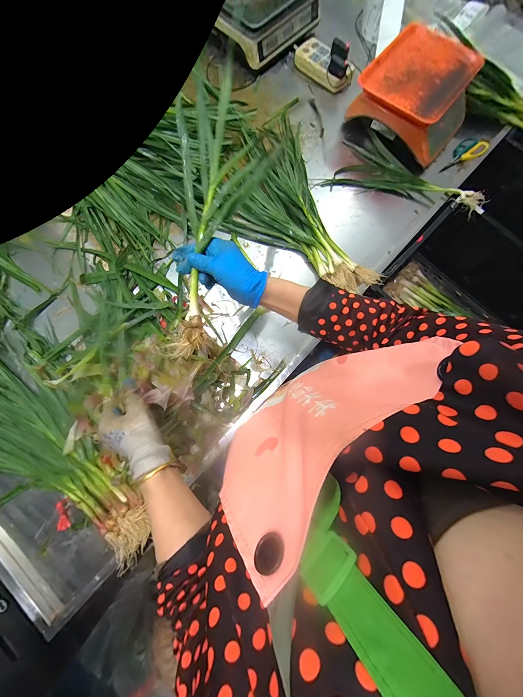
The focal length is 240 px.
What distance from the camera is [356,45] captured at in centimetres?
83.6

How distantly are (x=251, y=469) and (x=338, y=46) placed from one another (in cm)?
112.2

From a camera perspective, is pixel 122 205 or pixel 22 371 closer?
pixel 22 371

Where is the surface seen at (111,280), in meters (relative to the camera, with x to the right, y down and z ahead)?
(-0.378, -0.171, 0.616)

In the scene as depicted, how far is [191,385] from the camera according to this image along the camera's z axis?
50.9cm

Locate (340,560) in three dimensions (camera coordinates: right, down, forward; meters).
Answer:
(0.044, 0.119, 0.136)

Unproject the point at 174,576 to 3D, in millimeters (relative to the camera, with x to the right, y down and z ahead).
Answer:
(-99, 260, 278)

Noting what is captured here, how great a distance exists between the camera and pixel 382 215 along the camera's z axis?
0.696 metres

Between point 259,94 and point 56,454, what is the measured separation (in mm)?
1102

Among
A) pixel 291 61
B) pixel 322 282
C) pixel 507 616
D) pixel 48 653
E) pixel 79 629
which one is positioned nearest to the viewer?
pixel 507 616

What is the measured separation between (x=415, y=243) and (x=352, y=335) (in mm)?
463

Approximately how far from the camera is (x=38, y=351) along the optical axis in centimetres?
58.3

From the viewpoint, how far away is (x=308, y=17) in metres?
0.756

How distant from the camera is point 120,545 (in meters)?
0.485

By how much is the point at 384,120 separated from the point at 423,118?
0.105m

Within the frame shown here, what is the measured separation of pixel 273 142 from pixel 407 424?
0.873 metres

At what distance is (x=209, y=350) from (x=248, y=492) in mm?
385

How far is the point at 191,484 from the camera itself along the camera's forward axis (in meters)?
0.514

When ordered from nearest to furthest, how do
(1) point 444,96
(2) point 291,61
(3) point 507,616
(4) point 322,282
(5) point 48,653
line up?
(3) point 507,616
(4) point 322,282
(5) point 48,653
(1) point 444,96
(2) point 291,61

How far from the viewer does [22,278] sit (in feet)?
2.038

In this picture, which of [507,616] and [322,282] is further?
[322,282]

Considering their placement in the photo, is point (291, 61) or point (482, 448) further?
point (291, 61)

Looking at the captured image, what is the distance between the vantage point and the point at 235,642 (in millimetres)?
153
